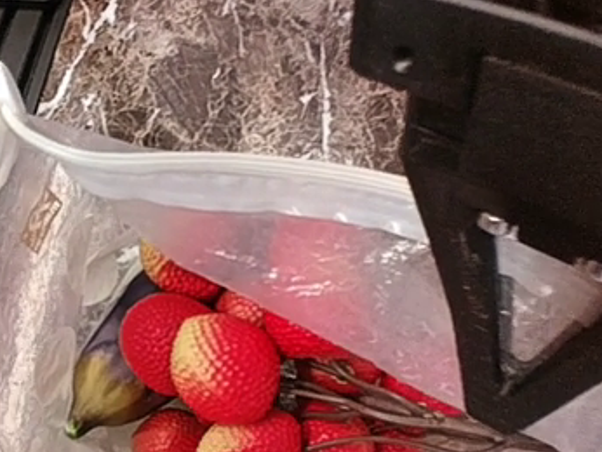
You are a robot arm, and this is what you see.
The range offset of the spot at pixel (576,362) beyond the spot at pixel (428,2) is 47 mm.
The image puts the spot at pixel (420,11) at a depth of 70 mm.
From where the picture was taken, the spot at pixel (93,120) is about 361 mm away.
The spot at pixel (576,362) lies at a distance from the spot at pixel (428,2) of about 83 mm.
